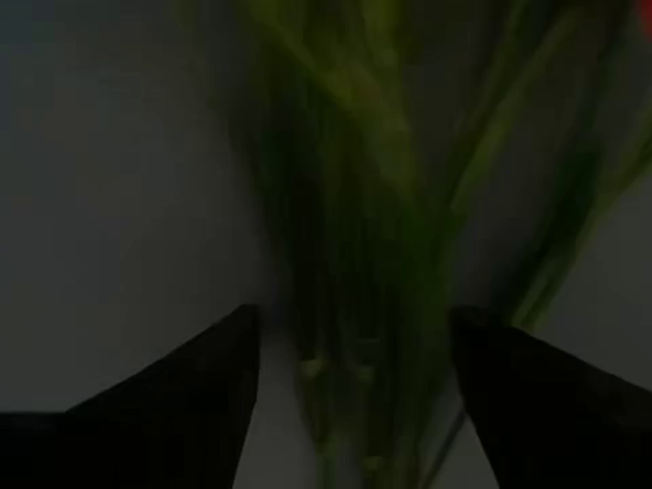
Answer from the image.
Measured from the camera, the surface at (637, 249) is eleven centimetres away.
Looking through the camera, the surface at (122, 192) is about eleven centimetres away.
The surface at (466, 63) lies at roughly ten centimetres from the camera.
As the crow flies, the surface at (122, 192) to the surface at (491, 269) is nine centimetres.
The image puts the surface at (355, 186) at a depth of ten centimetres.
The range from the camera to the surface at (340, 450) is twelve centimetres.
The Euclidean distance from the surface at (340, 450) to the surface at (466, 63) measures ten centimetres.
